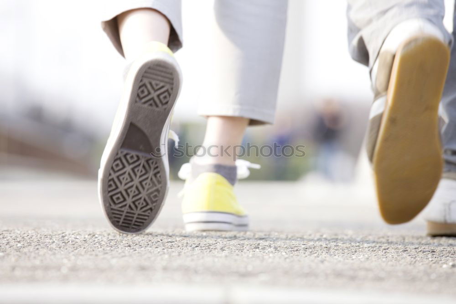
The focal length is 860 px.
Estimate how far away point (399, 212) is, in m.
1.178
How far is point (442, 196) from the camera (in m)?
1.268
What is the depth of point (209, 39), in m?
1.275
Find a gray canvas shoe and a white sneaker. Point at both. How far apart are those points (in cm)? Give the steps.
Gray canvas shoe: at (407, 119), depth: about 110.0 cm
White sneaker: at (140, 142), depth: about 108.8 cm
Offset across the image: about 34.0 cm
Depth offset = 110.0 - 108.8 = 1.2 cm
Distance = sqrt(offset across the image^2 + depth offset^2) = sqrt(34.0^2 + 1.2^2) = 34.0 cm
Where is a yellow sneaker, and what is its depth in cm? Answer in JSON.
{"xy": [213, 201], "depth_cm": 122.5}
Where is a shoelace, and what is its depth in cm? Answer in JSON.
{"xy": [239, 167], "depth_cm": 131.7}
